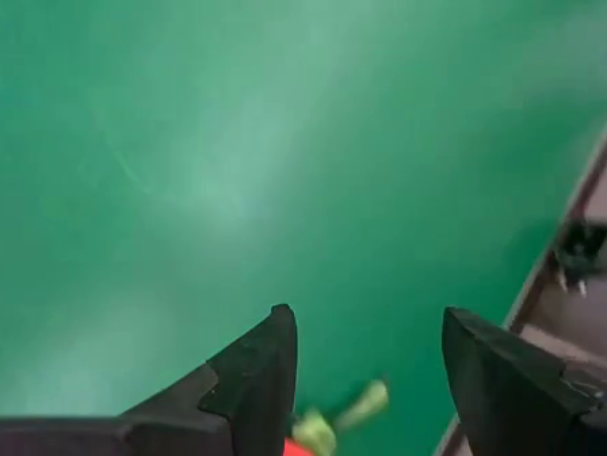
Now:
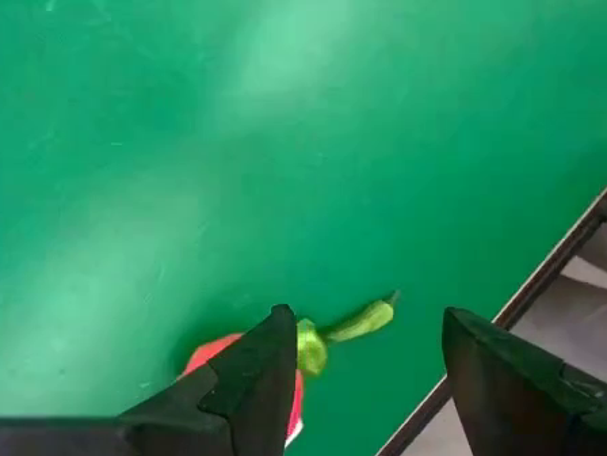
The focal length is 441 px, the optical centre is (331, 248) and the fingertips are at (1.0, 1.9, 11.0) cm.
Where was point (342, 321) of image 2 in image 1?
[344, 405]
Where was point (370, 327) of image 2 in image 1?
[371, 409]
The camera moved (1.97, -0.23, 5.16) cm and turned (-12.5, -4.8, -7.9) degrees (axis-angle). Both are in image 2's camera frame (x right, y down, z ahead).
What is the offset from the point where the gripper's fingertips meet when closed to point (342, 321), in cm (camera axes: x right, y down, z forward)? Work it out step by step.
Same point in image 1: (344, 405)
Lens distortion: small
Corrected for the turn = (344, 405) rotated by (12.5, 4.8, 7.9) degrees = (365, 306)
Disparity in x = 365 - 342 = 23 px
Pixels from centre = 365 - 331 = 34 px
Depth = (focal length * move right - pixels from centre * move ahead) / disparity = (441 * 1.97 - 34 * 5.16) / 23 = (868.77 - 175.44) / 23 = 693.33 / 23 = 30.1 cm
Right of the camera = (x - centre x) * depth / focal length = (342 - 331) * 30.1 / 441 = 0.8 cm
Down from the camera = (y - centre y) * depth / focal length = (321 - 248) * 30.1 / 441 = 5.0 cm
From the fingertips = (right, down, depth) - fingertips = (0.8, 5.0, 30.1) - (1.0, 1.9, 11.0) = (-0.2, 3.1, 19.1) cm
Between the fingers? no
